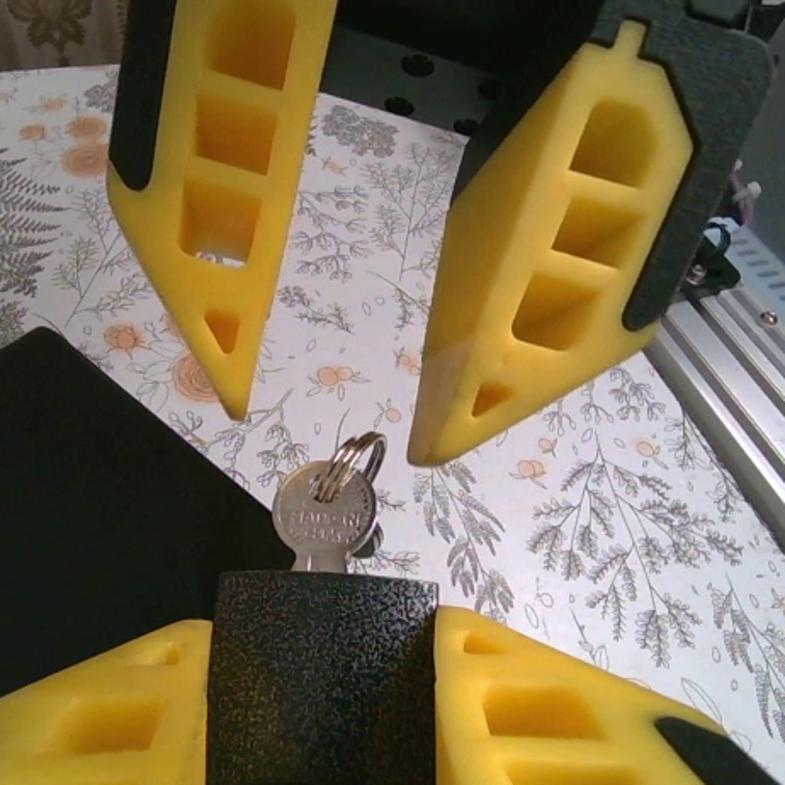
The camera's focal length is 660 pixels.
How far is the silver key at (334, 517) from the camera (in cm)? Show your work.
Physical size ≈ 1.6 cm
Opposite edges: (272, 517), (374, 517)
Apparent size = 374 - 272 = 102 px
Distance = focal length × physical size / apparent size = 660 × 1.6 / 102 = 10.4 cm
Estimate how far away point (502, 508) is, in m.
0.325
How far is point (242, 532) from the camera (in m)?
0.116
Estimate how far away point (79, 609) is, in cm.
10.7
